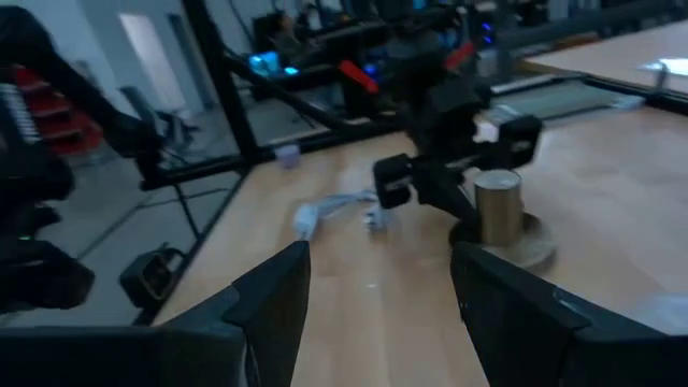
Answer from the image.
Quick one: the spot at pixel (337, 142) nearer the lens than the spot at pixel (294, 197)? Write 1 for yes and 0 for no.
0
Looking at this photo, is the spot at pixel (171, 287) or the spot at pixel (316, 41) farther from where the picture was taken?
the spot at pixel (316, 41)
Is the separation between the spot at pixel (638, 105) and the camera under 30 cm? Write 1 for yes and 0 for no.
0
